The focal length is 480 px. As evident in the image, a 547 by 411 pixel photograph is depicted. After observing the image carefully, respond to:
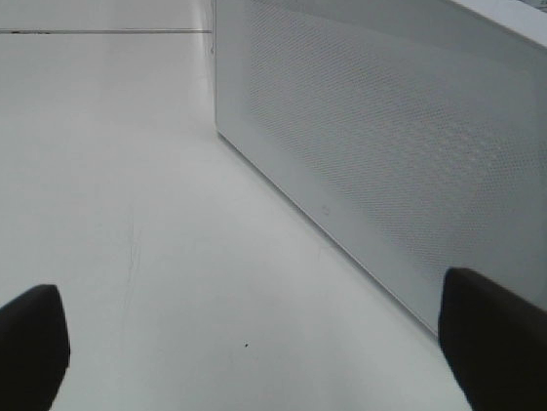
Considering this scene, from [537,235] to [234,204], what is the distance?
0.280m

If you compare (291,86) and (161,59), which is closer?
(291,86)

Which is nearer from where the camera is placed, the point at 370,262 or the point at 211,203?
the point at 370,262

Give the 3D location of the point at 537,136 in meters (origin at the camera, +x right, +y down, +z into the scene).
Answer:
(0.136, -0.036, 0.255)

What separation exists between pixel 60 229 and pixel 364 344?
0.292 meters

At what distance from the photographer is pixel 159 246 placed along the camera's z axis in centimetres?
44.6

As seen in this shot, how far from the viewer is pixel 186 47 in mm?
675

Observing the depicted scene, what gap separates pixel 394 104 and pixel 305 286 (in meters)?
0.184

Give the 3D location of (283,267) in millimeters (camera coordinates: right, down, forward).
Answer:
(9, 56, 442)

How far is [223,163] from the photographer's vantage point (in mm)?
526

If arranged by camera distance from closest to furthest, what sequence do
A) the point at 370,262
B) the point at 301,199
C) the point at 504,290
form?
the point at 504,290, the point at 370,262, the point at 301,199

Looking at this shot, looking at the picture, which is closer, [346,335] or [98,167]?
[346,335]

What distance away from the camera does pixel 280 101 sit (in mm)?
418

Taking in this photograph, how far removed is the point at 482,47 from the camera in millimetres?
256

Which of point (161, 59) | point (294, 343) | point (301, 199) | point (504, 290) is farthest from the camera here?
point (161, 59)

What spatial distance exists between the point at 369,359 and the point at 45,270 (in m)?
0.285

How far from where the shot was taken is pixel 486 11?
251 millimetres

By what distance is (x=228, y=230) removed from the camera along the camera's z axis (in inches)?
18.30

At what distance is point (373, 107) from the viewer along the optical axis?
1.100 feet

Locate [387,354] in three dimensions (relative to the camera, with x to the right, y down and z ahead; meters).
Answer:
(0.091, 0.119, 0.395)

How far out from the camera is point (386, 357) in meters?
0.393

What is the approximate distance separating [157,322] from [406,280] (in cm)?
20.7

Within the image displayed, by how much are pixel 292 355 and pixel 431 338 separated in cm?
11.8
